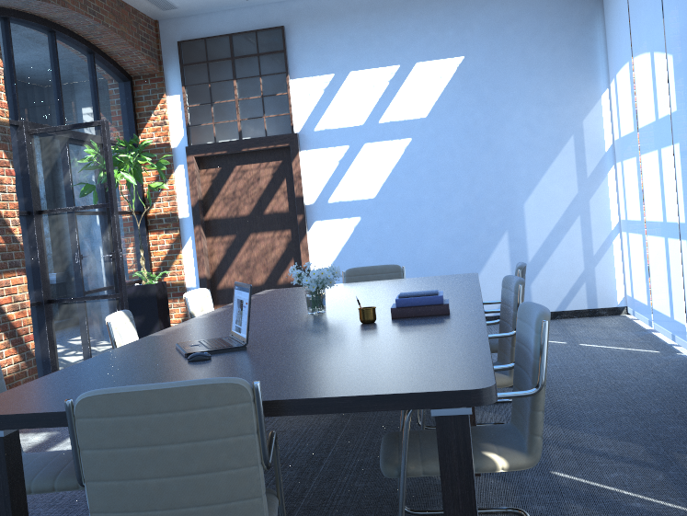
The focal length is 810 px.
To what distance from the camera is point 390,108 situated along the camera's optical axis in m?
9.53

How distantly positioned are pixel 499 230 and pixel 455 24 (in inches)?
94.4

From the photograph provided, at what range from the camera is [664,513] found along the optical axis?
11.2ft

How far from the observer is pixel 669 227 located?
6.94 meters

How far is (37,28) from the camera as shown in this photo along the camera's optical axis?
7.87 metres

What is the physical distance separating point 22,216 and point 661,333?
19.5 feet

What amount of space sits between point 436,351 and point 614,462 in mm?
1632

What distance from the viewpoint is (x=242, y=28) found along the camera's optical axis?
32.0 feet

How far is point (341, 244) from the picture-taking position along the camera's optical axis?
9.71 meters

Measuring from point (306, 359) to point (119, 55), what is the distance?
7.17 m

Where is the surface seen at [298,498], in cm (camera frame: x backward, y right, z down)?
(-398, -22, 118)

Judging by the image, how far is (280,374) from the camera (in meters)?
2.86

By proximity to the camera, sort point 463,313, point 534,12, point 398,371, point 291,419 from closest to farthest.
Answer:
point 398,371
point 463,313
point 291,419
point 534,12

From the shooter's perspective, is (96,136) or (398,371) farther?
(96,136)

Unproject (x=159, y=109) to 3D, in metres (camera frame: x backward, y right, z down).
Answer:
(-9.89, -2.25, -1.81)

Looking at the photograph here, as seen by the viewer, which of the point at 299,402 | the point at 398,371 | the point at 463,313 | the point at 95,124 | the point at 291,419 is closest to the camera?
the point at 299,402

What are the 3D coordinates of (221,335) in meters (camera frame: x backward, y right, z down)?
(-4.15, -0.63, 0.40)

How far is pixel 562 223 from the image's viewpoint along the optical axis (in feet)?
30.6

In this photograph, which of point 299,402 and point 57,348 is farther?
point 57,348

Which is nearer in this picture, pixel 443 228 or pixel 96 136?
pixel 96 136

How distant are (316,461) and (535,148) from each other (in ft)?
19.0

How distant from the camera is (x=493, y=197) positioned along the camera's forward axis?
942 centimetres

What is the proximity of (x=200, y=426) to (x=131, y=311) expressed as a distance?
649cm
